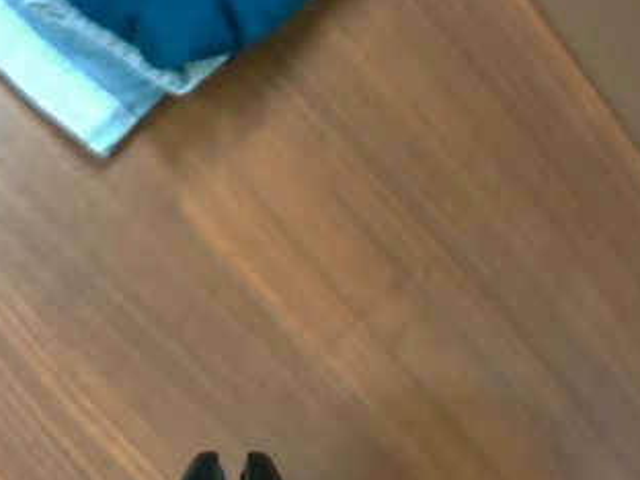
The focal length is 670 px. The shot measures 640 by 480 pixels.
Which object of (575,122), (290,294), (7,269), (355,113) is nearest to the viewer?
(7,269)

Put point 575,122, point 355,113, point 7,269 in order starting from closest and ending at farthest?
point 7,269, point 355,113, point 575,122

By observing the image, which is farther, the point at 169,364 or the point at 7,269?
the point at 169,364

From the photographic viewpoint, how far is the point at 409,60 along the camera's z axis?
22.35 inches

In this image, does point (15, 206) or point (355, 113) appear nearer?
point (15, 206)

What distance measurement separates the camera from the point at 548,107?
0.63 metres

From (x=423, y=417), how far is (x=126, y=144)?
1.022 ft

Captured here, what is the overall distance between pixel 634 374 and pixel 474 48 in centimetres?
33.1

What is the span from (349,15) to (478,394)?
1.075ft

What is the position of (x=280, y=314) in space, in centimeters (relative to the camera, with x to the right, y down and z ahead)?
(-3.1, 5.6, 49.3)

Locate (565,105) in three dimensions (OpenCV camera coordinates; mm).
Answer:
(221, -123, 639)

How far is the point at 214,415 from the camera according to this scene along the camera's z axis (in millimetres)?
463

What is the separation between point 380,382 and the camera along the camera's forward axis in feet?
1.72

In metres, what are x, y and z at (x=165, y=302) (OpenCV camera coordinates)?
(-0.108, 0.044, 0.455)

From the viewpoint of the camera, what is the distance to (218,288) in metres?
0.47

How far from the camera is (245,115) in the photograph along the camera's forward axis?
0.50m

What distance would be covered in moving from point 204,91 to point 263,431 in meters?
0.25

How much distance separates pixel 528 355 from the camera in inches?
23.32

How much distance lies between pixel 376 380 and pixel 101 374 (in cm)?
21.1

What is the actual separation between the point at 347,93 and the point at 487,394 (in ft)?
0.90

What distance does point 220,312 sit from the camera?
0.47m

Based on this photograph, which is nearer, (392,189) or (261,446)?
(261,446)

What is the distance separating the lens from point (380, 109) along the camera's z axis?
0.55 m
